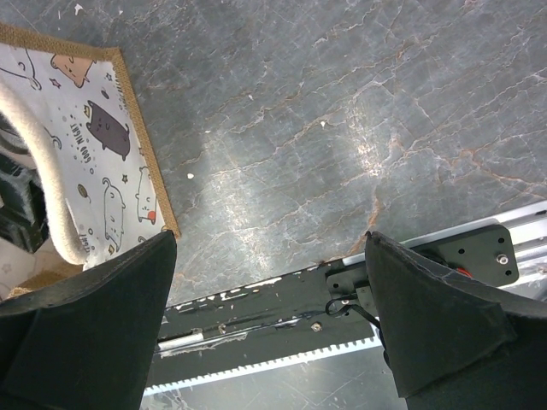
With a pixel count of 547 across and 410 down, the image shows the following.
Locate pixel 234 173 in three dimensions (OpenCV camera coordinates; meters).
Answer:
(-0.043, -0.036, 0.373)

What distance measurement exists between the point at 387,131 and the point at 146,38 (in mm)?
264

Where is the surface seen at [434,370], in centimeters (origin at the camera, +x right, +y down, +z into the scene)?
(4.2, 4.3, 8.7)

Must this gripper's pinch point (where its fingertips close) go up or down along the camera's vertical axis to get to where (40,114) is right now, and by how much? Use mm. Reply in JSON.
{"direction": "up", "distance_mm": 84}

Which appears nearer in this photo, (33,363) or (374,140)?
(33,363)

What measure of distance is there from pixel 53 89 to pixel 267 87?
0.613 feet

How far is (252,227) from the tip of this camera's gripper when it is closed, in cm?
24.2

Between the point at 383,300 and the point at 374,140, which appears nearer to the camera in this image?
the point at 383,300

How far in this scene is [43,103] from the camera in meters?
0.245

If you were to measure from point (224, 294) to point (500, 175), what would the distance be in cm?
33.8

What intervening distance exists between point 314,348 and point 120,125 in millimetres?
349

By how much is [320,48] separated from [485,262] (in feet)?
0.929

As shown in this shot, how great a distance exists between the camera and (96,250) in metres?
0.262

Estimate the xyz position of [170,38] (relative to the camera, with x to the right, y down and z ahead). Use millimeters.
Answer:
(-104, -170, 337)

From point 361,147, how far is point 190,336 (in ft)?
1.086

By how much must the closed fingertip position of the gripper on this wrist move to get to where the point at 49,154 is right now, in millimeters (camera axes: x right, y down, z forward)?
(-160, -54, 89)

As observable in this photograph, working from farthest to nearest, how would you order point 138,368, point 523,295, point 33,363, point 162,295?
point 523,295 > point 162,295 > point 138,368 > point 33,363

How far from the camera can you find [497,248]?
34.9 centimetres

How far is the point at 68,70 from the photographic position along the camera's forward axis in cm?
28.0

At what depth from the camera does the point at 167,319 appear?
0.448m

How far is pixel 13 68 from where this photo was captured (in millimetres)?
227

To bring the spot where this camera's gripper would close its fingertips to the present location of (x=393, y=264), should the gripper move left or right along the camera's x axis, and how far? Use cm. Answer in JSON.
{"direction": "right", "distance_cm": 4.3}

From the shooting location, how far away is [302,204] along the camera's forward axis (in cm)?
37.4

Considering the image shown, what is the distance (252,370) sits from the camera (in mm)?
452

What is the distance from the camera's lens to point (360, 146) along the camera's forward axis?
0.346 meters

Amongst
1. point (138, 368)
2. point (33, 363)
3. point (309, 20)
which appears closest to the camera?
point (33, 363)
